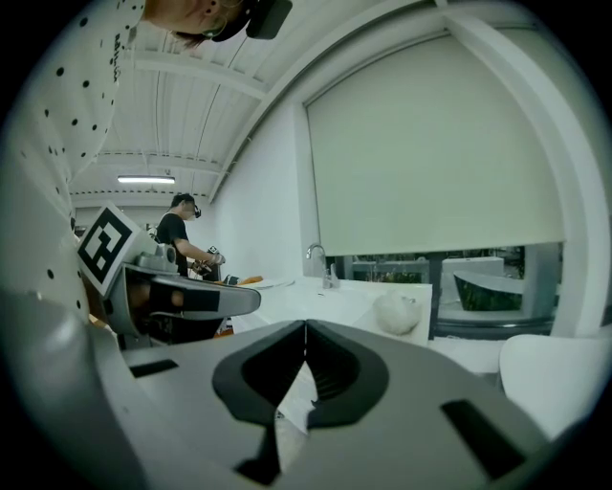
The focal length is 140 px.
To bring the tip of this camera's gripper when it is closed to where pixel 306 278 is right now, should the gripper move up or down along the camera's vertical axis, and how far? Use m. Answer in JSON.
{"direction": "down", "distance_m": 0.195}

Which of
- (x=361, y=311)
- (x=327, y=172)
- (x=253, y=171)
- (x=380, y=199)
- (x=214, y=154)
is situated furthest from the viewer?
(x=214, y=154)

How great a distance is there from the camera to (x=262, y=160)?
1.55 metres

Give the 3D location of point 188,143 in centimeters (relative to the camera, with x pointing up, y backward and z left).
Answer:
(170.6, -173.5, 200.4)

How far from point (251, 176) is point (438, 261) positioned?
2097 millimetres

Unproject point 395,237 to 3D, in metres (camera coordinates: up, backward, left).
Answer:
(0.033, -0.759, -0.513)

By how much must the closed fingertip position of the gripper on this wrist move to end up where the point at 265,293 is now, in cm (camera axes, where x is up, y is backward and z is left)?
(-26.3, -76.0, 25.6)

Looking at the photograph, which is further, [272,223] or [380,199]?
[272,223]

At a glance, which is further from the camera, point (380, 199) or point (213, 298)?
point (380, 199)

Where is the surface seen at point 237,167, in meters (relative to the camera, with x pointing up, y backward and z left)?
(1.366, -2.252, 1.236)

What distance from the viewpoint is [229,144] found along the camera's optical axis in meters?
2.10

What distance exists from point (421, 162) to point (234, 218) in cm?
247.4

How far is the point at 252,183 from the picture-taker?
68.03 inches

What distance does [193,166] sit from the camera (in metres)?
2.19

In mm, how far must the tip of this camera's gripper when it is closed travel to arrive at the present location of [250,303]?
57

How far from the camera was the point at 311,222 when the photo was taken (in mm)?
1139

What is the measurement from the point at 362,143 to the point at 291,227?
0.83 meters

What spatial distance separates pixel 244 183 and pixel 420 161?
210.1 cm

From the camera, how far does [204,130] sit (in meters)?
1.61

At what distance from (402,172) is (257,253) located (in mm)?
1537

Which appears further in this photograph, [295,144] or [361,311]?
[295,144]

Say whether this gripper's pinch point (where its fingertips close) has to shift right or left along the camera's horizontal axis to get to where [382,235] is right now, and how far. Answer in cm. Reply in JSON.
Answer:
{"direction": "right", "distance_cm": 46.3}

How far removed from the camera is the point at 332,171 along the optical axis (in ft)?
3.46

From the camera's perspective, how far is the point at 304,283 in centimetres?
99.7

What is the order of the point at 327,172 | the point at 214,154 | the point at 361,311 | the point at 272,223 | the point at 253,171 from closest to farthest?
1. the point at 361,311
2. the point at 327,172
3. the point at 272,223
4. the point at 253,171
5. the point at 214,154

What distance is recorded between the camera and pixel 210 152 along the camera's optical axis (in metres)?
2.17

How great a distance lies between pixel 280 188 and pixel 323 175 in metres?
0.41
